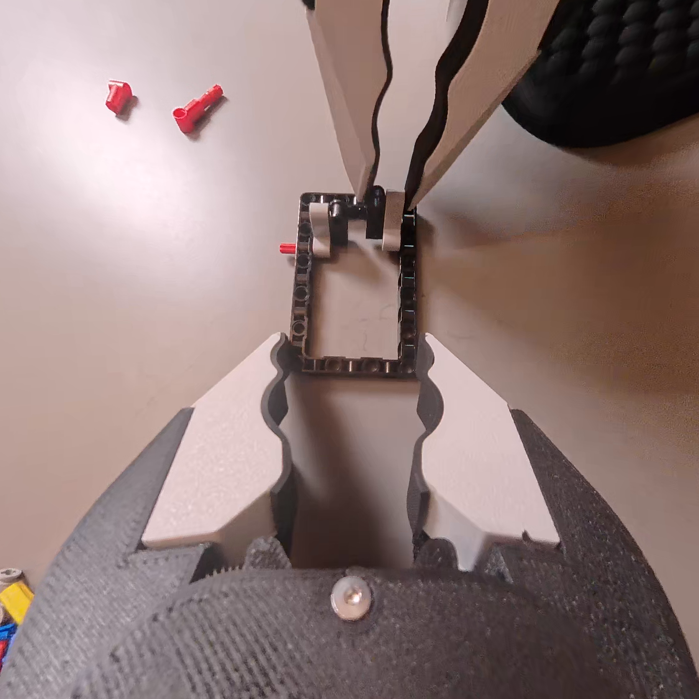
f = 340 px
The camera's distance to the spot at <613, 412> comes out to 14.6 centimetres.
The camera's distance to the spot at <651, 327> comes out to 15.7 centimetres.
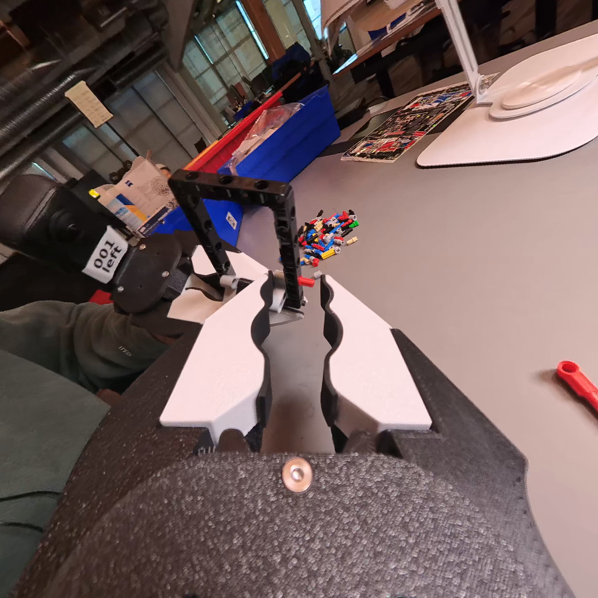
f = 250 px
The camera's distance to the spot at <300, 85> comes out to 297.0 centimetres.
The camera's distance to the spot at <440, 136> comes out to 33.8 centimetres.
